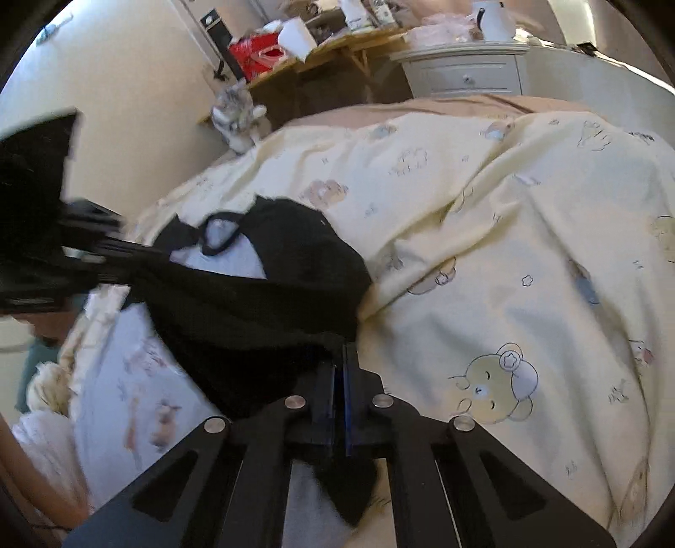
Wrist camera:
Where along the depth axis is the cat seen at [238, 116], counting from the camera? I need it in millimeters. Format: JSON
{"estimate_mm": 615}

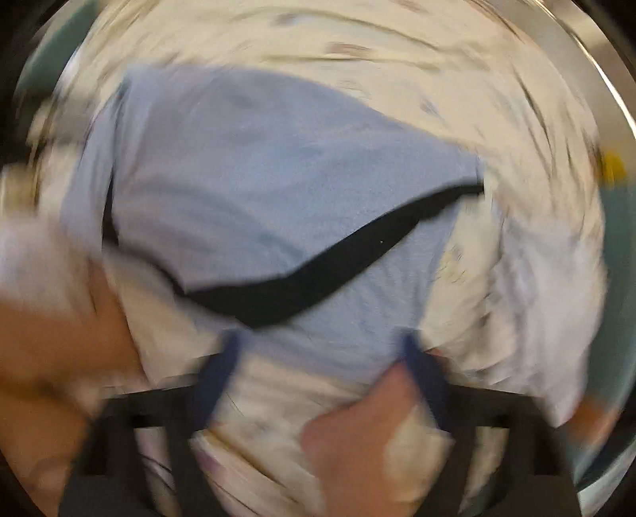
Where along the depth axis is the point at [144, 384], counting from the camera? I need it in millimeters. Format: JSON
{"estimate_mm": 279}

